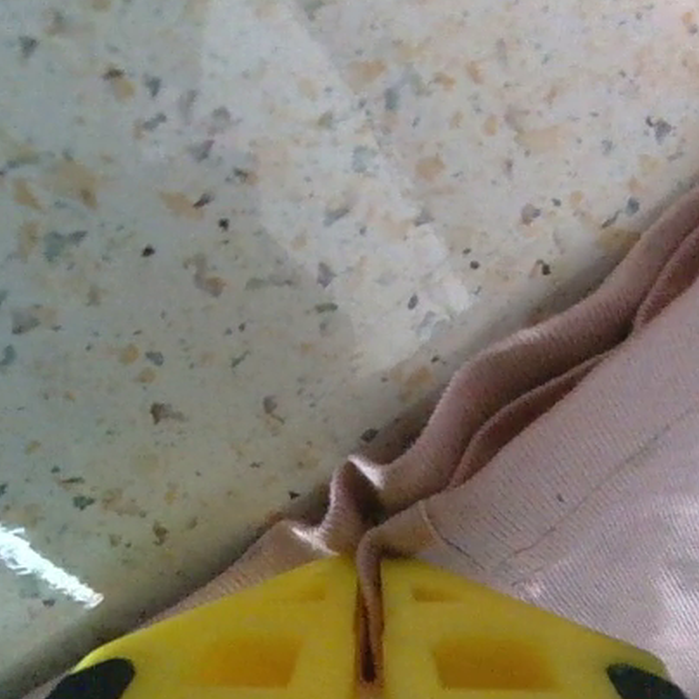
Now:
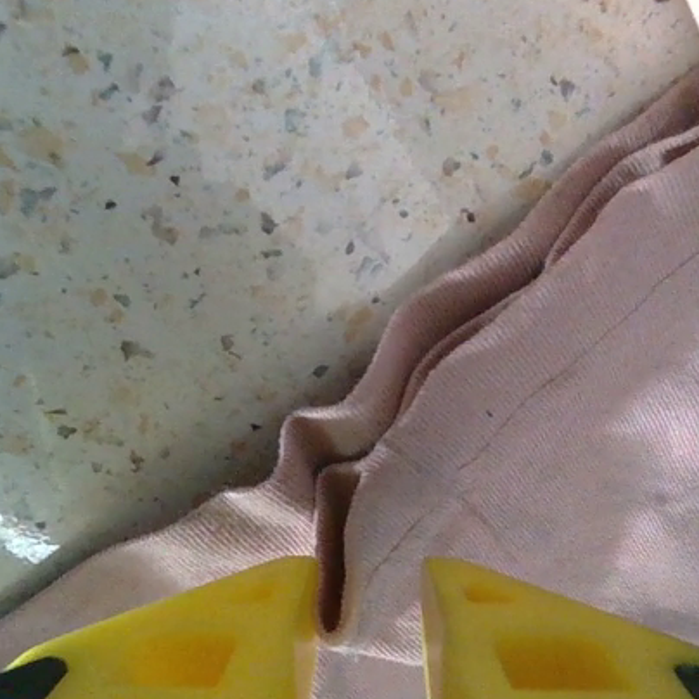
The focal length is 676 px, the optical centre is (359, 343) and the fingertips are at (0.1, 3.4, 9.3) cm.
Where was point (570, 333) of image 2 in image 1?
[654, 404]
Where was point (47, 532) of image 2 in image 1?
[55, 610]
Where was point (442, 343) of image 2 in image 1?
[511, 406]
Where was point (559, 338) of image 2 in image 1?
[642, 410]
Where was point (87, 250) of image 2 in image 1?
[118, 301]
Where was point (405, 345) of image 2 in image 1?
[468, 405]
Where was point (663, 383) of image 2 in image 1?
out of view
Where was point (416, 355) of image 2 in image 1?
[480, 417]
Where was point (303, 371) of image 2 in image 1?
[351, 435]
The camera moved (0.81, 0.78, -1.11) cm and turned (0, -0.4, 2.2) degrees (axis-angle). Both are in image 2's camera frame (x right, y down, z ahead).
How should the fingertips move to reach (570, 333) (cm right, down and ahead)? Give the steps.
Match in image 1: (654, 404)
Lens distortion: small
Corrected for the turn = (654, 404) rotated by (0, 0.4, -2.2) degrees = (662, 393)
Parallax in x = 662 - 570 = 92 px
Pixels from centre = 662 - 359 = 303 px
Depth = (focal length * move right - pixels from centre * move ahead) / parallax = (676 * 0.81 - 303 * (-1.11)) / 92 = (547.56 - (-336.33)) / 92 = 883.89 / 92 = 9.6 cm
Right of the camera = (x - centre x) * depth / focal length = (570 - 359) * 9.6 / 676 = 3.0 cm
Down from the camera = (y - centre y) * depth / focal length = (333 - 343) * 9.6 / 676 = -0.1 cm
Offset = (right, down, depth) - fingertips = (3.0, -0.1, 9.6) - (0.1, 3.4, 9.3) = (2.9, -3.5, 0.3) cm
Is that point where the fingertips would close? no
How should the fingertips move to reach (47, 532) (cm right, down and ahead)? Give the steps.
Match in image 1: (55, 610)
Lens distortion: small
Corrected for the turn = (55, 610) rotated by (0, 0.4, -2.2) degrees = (71, 621)
Parallax in y = 621 - 532 = 89 px
Pixels from centre = 621 - 343 = 278 px
Depth = (focal length * move down - pixels from centre * move ahead) / parallax = (676 * 0.78 - 278 * (-1.11)) / 89 = (527.28 - (-308.58)) / 89 = 835.86 / 89 = 9.4 cm
Right of the camera = (x - centre x) * depth / focal length = (47 - 359) * 9.4 / 676 = -4.3 cm
Down from the camera = (y - centre y) * depth / focal length = (532 - 343) * 9.4 / 676 = 2.6 cm
Offset = (right, down, depth) - fingertips = (-4.3, 2.6, 9.4) - (0.1, 3.4, 9.3) = (-4.4, -0.8, 0.1) cm
Is that point where the fingertips would close? maybe
